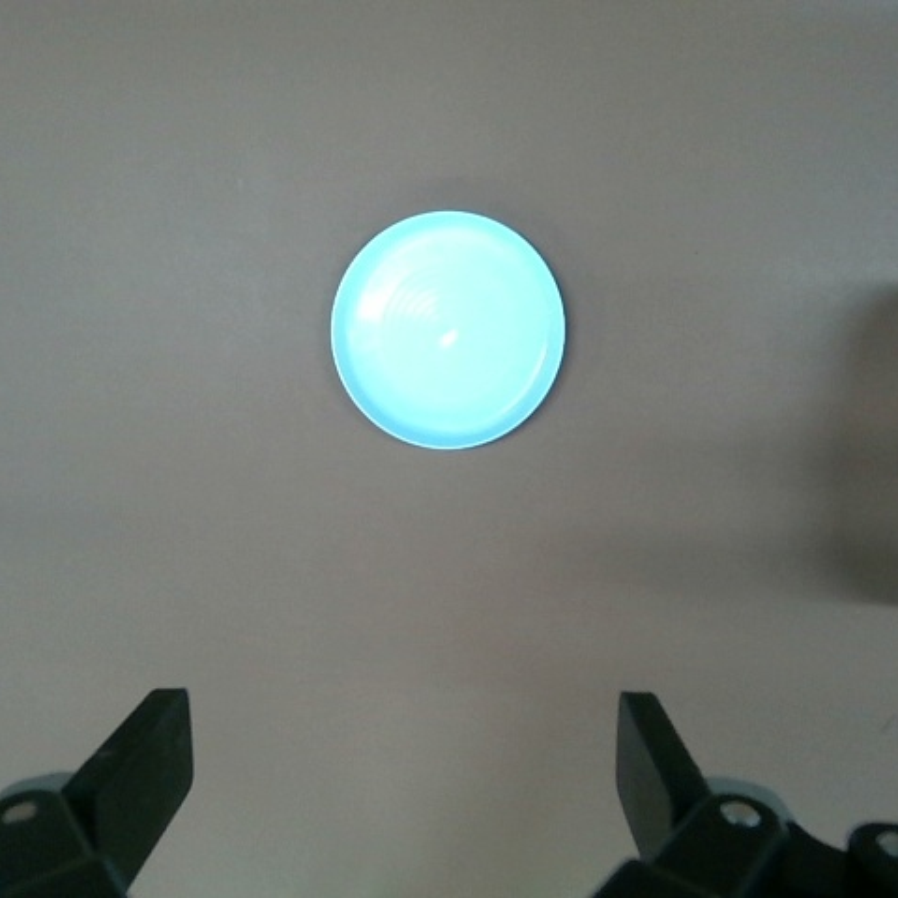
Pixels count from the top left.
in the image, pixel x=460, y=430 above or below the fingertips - Above.
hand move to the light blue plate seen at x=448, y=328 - Right: 0.8 centimetres, up: 12.8 centimetres, forward: 43.0 centimetres.
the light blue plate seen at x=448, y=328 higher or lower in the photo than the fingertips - Higher.
